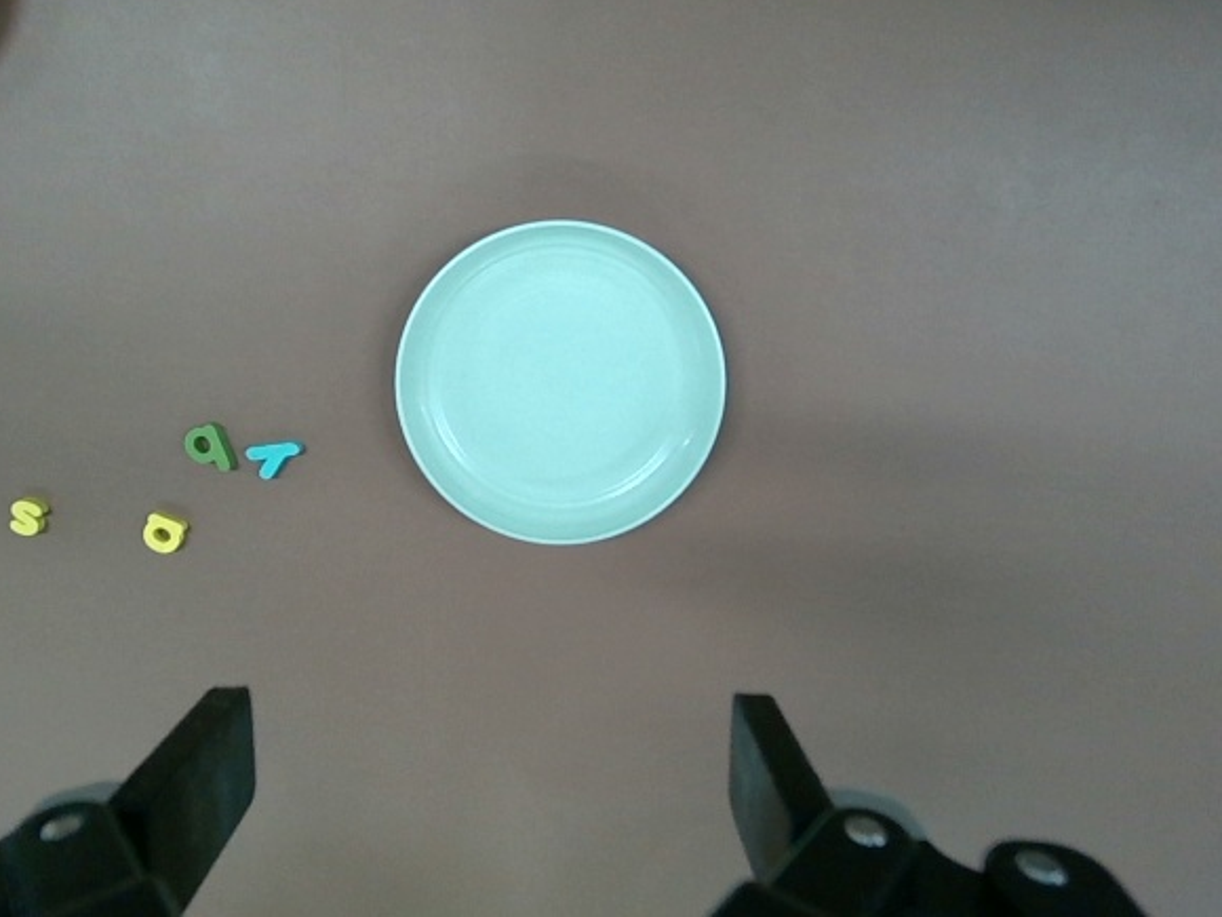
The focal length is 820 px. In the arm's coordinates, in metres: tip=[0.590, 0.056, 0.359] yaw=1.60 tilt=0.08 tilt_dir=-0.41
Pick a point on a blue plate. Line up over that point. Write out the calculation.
Blue plate: at (559, 384)
Spot straight below the gripper: (549, 401)
Gap right in the picture ≈ 0.006 m
Gap up in the picture ≈ 0.011 m
Picture right, in the arm's axes = (cos(yaw), sin(yaw)) = (cos(1.60), sin(1.60)) = (-0.029, 1.000)
Picture up, in the arm's axes = (-sin(yaw), cos(yaw)) = (-1.000, -0.029)
Move = gap right * picture right + gap up * picture up = 0.006 * (-0.029, 1.000) + 0.011 * (-1.000, -0.029) = (-0.011, 0.006) m
New position = tip + move = (0.590, 0.056) + (-0.011, 0.006) = (0.579, 0.062) m
Distance to move = sqrt((-0.011)^2 + 0.006^2) = 0.013 m
Already lined up (within 0.02 m)? 0.013 < 0.02, so yes
